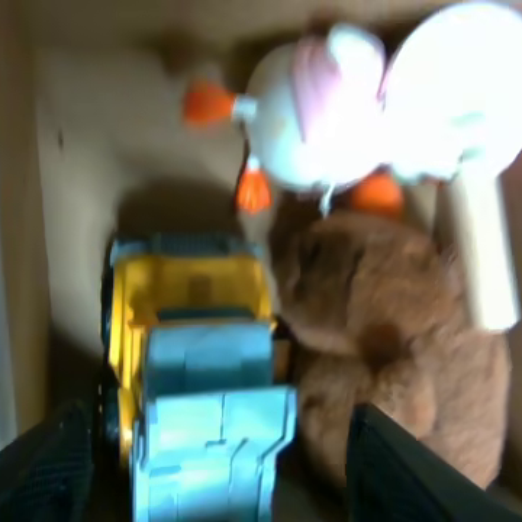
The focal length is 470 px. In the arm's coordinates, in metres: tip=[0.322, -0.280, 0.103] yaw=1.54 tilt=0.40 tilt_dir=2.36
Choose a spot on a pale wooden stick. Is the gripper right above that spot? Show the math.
Pale wooden stick: pixel (480, 254)
Spot straight below the gripper: (172, 367)
Gap right in the picture ≈ 0.098 m
Gap up in the picture ≈ 0.028 m
Picture right, in the arm's axes = (cos(yaw), sin(yaw)) = (cos(1.54), sin(1.54)) = (0.031, 1.000)
Picture up, in the arm's axes = (-sin(yaw), cos(yaw)) = (-1.000, 0.031)
Move = gap right × picture right + gap up × picture up = 0.098 × (0.031, 1.000) + 0.028 × (-1.000, 0.031) = (-0.025, 0.099) m
Target = tip + move = (0.322, -0.280) + (-0.025, 0.099) = (0.297, -0.181) m
Length of the move = √((-0.025)² + 0.099²) = 0.102 m
Lined up (within 0.02 m)? 0.102 ≥ 0.02, so no
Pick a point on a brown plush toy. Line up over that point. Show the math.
Brown plush toy: pixel (403, 326)
Spot straight below the gripper: (172, 367)
Gap right in the picture ≈ 0.073 m
Gap up in the picture ≈ 0.006 m
Picture right, in the arm's axes = (cos(yaw), sin(yaw)) = (cos(1.54), sin(1.54)) = (0.031, 1.000)
Picture up, in the arm's axes = (-sin(yaw), cos(yaw)) = (-1.000, 0.031)
Move = gap right × picture right + gap up × picture up = 0.073 × (0.031, 1.000) + 0.006 × (-1.000, 0.031) = (-0.004, 0.073) m
Target = tip + move = (0.322, -0.280) + (-0.004, 0.073) = (0.318, -0.207) m
Length of the move = √((-0.004)² + 0.073²) = 0.073 m
Lined up to begin with (within 0.02 m)? 0.073 ≥ 0.02, so no
